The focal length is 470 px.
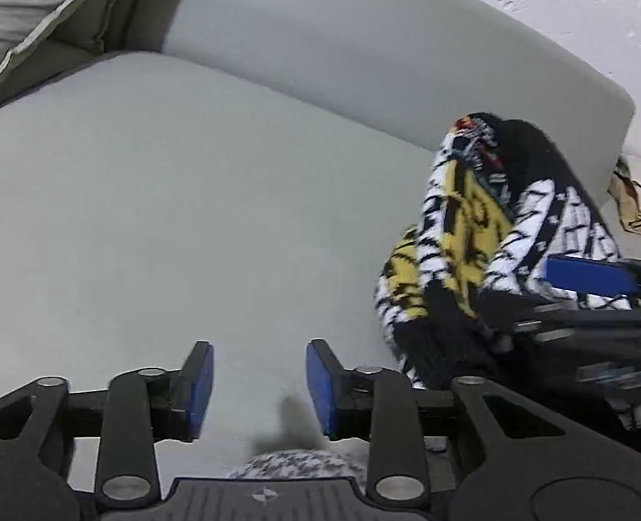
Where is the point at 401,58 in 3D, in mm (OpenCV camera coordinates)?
(131, -313, 682)

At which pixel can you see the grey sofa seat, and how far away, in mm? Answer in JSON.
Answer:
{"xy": [112, 199], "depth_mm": 401}

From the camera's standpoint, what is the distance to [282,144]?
56.8 cm

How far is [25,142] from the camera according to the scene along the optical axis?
417mm

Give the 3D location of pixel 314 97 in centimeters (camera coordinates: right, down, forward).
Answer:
(-0.6, -25.5, 71.0)

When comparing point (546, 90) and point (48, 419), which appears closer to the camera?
point (48, 419)

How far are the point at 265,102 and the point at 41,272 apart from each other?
0.421 m

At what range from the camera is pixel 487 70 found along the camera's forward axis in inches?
26.68

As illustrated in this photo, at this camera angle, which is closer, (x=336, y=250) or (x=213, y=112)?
(x=336, y=250)

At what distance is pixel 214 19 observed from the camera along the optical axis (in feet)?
2.216

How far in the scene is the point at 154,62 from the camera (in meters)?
0.642

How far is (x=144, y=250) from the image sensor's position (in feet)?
1.221

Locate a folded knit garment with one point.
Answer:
(470, 230)

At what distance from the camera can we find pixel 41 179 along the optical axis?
0.387m

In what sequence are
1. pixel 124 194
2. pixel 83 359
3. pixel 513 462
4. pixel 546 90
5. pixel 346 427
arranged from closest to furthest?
pixel 513 462
pixel 346 427
pixel 83 359
pixel 124 194
pixel 546 90

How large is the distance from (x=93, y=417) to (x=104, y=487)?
31mm

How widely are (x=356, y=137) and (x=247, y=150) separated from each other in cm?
18.1

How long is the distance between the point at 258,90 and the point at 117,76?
210 millimetres

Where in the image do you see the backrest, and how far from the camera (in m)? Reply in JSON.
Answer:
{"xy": [358, 29], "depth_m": 0.672}

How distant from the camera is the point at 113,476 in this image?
62mm
